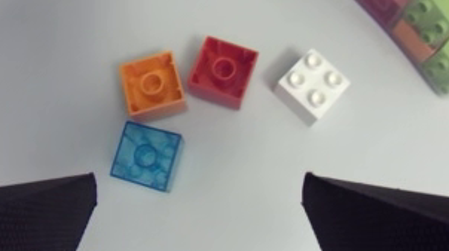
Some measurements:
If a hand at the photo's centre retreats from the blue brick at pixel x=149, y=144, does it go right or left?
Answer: Right.
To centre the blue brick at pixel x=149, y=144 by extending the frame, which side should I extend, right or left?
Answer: Left.
